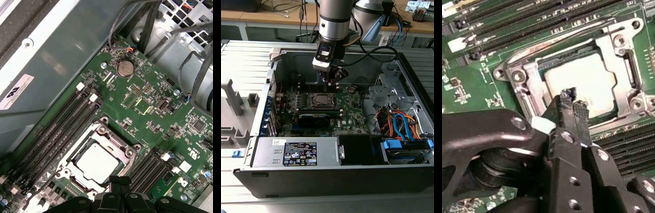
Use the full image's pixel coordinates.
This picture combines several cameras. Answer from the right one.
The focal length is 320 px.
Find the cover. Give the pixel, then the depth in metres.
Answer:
(629, 70), 0.217 metres

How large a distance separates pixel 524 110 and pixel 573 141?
4.14 inches

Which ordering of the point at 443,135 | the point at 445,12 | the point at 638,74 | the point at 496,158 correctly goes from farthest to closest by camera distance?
the point at 638,74, the point at 445,12, the point at 496,158, the point at 443,135

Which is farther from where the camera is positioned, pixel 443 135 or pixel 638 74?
pixel 638 74

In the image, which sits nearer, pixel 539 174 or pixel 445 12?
pixel 539 174

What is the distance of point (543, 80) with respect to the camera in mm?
218

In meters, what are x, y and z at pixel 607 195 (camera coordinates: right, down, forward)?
(0.019, 0.028, 0.102)

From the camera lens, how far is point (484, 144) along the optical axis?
0.099 metres

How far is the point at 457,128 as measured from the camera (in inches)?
3.74

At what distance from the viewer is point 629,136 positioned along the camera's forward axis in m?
0.240

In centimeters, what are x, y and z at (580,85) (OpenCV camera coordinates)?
(2.1, -1.4, 21.8)

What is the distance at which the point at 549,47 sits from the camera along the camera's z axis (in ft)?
0.689

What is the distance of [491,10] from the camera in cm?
20.3

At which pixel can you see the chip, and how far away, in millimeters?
(588, 84), 218 millimeters

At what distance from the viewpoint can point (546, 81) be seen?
0.715ft

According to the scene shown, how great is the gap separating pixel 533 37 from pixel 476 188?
125 millimetres

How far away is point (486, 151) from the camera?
0.108m

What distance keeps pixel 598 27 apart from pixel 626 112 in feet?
0.199

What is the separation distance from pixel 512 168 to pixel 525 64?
113 millimetres
